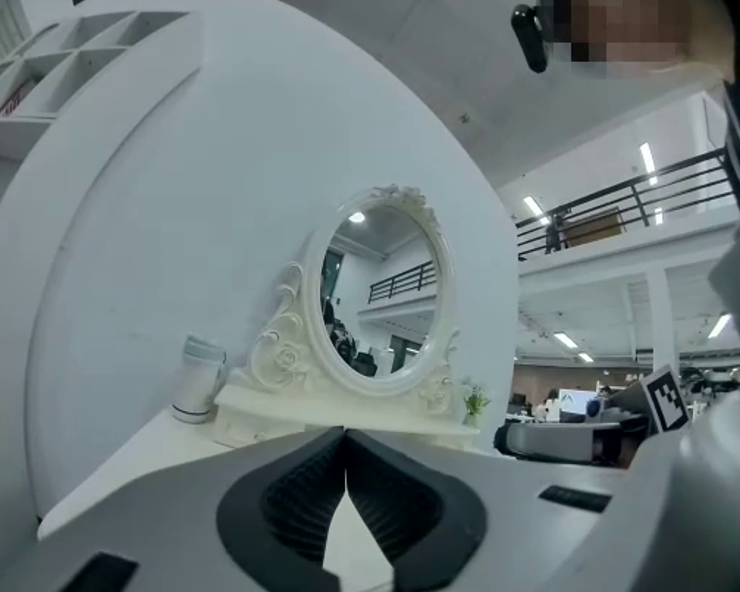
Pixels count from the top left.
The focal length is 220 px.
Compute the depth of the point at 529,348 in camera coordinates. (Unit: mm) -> 5499 mm.
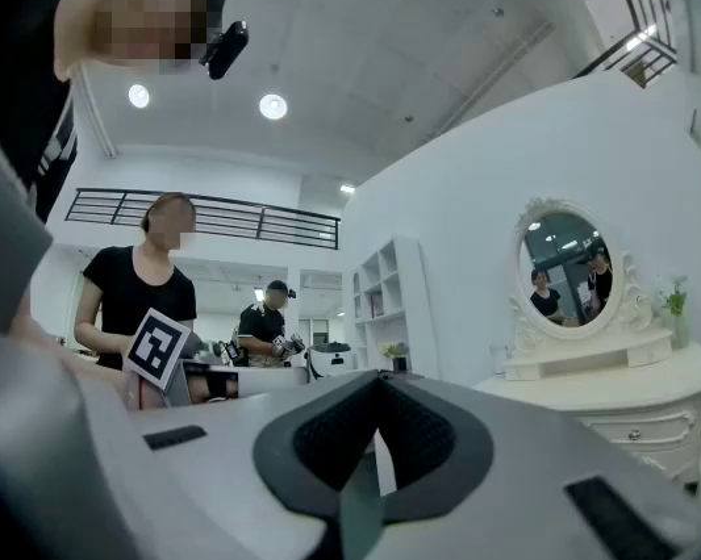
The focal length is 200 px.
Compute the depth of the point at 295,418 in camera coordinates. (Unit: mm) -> 67 mm.
